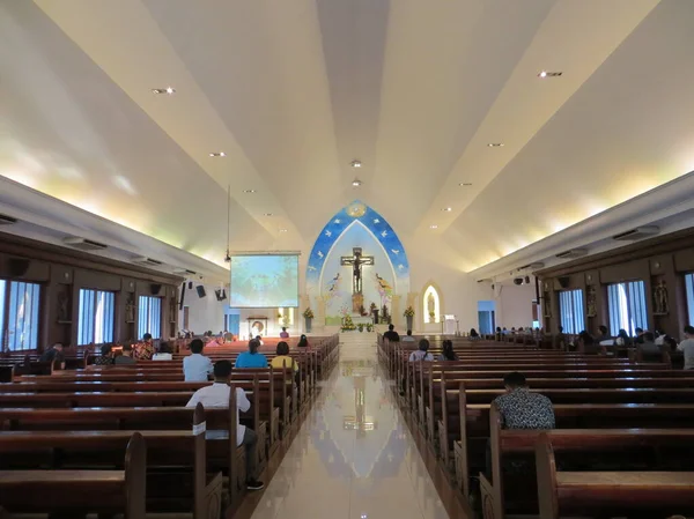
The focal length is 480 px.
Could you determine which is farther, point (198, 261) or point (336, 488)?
point (198, 261)

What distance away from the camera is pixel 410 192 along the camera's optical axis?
1399 cm

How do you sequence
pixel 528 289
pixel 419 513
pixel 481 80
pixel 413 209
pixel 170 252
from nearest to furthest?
pixel 419 513, pixel 481 80, pixel 170 252, pixel 413 209, pixel 528 289

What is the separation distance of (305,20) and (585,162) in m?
4.92

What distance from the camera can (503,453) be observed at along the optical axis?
2.22 metres

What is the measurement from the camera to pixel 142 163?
7828mm

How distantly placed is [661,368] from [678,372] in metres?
0.80

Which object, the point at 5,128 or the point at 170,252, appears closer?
the point at 5,128

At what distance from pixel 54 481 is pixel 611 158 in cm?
788

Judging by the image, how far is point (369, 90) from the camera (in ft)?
25.8

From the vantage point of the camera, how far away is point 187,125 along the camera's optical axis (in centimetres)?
742

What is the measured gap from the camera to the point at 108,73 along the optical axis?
5.68 meters

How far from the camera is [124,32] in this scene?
198 inches

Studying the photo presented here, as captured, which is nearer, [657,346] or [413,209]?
[657,346]

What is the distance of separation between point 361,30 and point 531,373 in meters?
4.50

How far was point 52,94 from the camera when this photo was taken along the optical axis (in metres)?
5.67

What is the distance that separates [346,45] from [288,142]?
2.96 metres

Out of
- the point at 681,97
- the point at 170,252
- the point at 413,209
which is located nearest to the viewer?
the point at 681,97

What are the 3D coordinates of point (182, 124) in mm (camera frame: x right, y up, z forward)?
(-2521, 2070, 7352)

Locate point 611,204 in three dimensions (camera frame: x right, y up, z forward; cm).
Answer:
(466, 98, 847)

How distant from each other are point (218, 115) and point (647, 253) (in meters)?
8.14

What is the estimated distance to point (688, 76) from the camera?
517cm

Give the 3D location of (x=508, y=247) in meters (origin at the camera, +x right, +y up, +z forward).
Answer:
(4.71, 0.34, 14.04)
